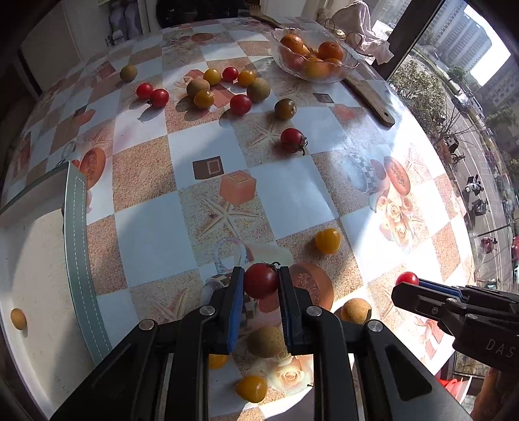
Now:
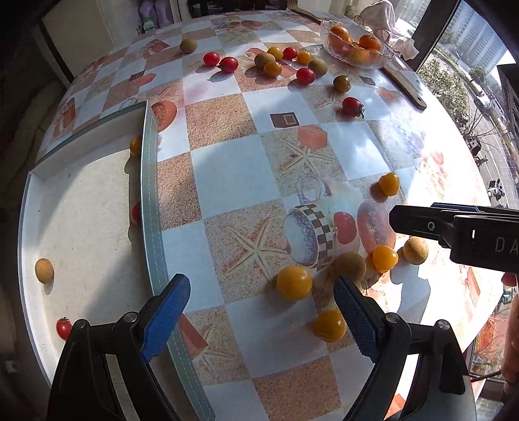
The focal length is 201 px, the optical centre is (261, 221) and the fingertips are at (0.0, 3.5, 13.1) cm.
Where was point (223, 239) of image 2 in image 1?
[147, 308]
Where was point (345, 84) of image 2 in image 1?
[288, 110]
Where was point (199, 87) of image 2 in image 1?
[128, 130]
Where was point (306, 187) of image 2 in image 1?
[224, 253]
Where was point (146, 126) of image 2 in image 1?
[68, 191]
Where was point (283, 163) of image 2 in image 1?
[201, 226]
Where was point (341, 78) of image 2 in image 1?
[283, 102]
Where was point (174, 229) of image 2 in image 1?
[107, 295]
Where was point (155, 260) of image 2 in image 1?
[92, 329]
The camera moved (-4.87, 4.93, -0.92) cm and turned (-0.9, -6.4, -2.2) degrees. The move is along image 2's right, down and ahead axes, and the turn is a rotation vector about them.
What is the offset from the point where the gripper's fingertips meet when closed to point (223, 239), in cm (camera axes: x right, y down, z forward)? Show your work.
In image 1: (147, 308)
Lens distortion: too large to triangulate
Estimated depth ≈ 14.7 cm
Right of the camera = (x - centre x) × depth / focal length = (223 - 261) × 14.7 / 201 = -2.8 cm
Down from the camera = (y - centre y) × depth / focal length = (239 - 221) × 14.7 / 201 = 1.3 cm
Offset = (right, down, depth) - fingertips = (-2.8, 1.3, 14.7) - (0.0, 3.5, 13.1) = (-2.8, -2.2, 1.6) cm
Would closing now pinch that exact spot? no
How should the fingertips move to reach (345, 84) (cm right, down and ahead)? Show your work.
In image 1: (288, 110)
Lens distortion: too large to triangulate
Estimated depth ≈ 17.9 cm
Right of the camera ≈ 9.9 cm
Down from the camera ≈ -16.0 cm
Offset = (right, down, depth) - fingertips = (9.9, -16.0, 17.9) - (0.0, 3.5, 13.1) = (9.9, -19.5, 4.8) cm
Would closing now pinch that exact spot? no
